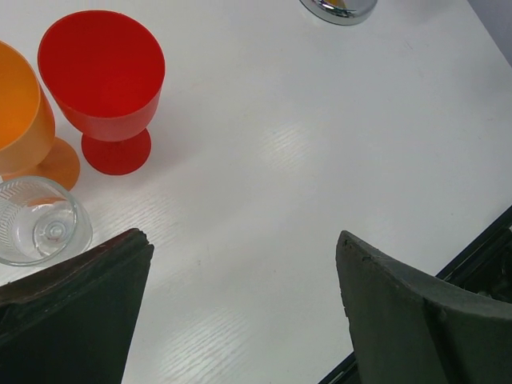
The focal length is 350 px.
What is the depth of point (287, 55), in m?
0.483
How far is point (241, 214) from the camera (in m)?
0.418
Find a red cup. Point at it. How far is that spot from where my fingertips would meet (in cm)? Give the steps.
Where the fingertips would meet: pixel (240, 234), depth ~ 14.9 cm
Red cup: pixel (99, 52), depth ~ 25.6 cm
Ahead = object depth - fingertip depth = 25.6 - 14.9 = 10.7 cm
Right of the fingertips ~ -10.8 cm
Down from the fingertips ~ -12.3 cm
Distance = sqrt(ahead**2 + right**2 + down**2) = sqrt(10.7**2 + (-10.8)**2 + (-12.3)**2) = 19.6 cm
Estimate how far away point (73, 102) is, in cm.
23.9
